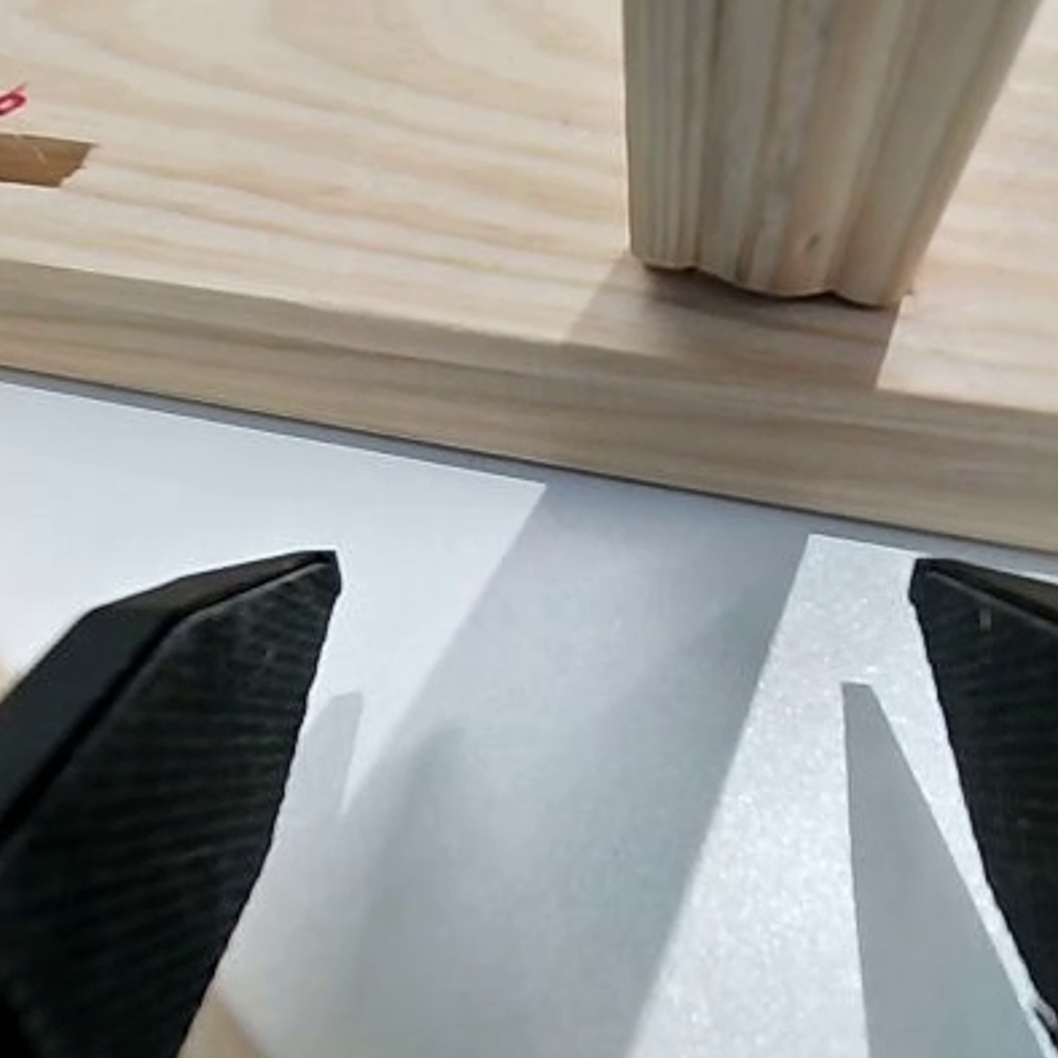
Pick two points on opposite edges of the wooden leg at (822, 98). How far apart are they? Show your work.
Real span ≈ 4.1 cm
Edge pixels: (627, 98), (994, 98)
Span in pixels = 994 - 627 = 367 px
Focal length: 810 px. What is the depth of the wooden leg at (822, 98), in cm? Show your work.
Distance = focal length · real span / span in pixels = 810 · 4.1 / 367 = 9.0 cm
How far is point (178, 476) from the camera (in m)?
0.136
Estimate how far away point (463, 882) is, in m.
0.101
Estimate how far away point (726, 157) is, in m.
0.099
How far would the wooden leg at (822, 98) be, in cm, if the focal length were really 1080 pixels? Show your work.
Distance = focal length · real span / span in pixels = 1080 · 4.1 / 367 = 12.1 cm
